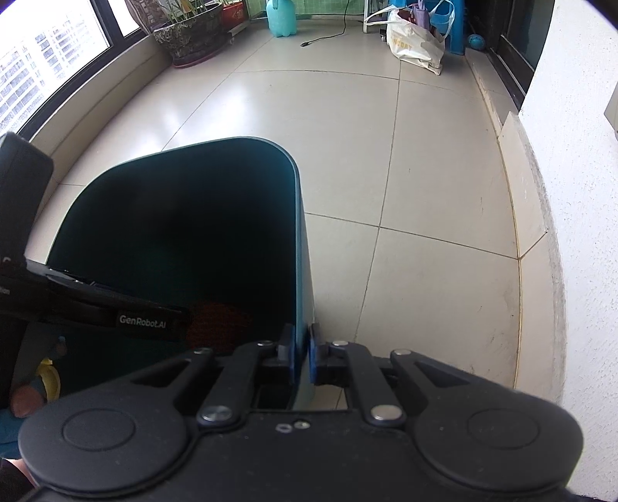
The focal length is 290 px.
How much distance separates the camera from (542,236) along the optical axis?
35.5 cm

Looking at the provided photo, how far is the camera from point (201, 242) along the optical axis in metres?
0.289

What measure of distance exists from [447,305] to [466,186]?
0.896 feet

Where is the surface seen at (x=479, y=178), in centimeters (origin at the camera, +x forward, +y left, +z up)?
(52.6, -37.8, 18.8)

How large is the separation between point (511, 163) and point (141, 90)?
1360 millimetres

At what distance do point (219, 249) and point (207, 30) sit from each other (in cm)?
118.7

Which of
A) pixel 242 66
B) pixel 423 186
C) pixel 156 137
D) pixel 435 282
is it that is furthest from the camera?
pixel 242 66

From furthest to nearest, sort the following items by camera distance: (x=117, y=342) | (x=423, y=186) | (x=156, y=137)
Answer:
(x=156, y=137)
(x=423, y=186)
(x=117, y=342)

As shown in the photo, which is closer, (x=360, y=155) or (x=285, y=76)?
(x=360, y=155)

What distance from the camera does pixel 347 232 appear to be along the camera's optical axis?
497 mm

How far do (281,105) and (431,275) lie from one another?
1.918ft

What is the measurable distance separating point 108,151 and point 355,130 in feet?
2.538

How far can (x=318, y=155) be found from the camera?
1.937 feet

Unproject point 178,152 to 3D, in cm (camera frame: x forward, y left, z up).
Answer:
(19.7, 9.9, 8.8)

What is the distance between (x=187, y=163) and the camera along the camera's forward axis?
0.206 m

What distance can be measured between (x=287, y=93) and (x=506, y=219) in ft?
2.175

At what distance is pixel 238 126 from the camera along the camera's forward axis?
67.6 centimetres

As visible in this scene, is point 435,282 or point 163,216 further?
point 435,282

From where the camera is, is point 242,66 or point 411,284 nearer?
point 411,284

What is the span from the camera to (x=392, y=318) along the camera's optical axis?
421 millimetres

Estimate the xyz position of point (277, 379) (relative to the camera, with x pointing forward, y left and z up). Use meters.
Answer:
(0.093, 0.010, -0.039)

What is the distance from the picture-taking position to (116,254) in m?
0.236

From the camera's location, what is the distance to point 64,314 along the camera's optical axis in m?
0.113
